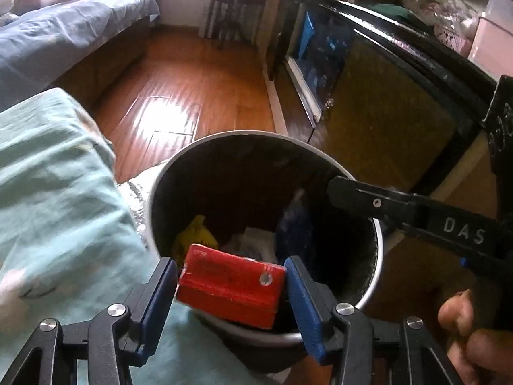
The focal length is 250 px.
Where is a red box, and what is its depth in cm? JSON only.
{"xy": [230, 287], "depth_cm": 10.4}
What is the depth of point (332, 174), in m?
0.245
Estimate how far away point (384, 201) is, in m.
0.118
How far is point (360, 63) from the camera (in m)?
0.383
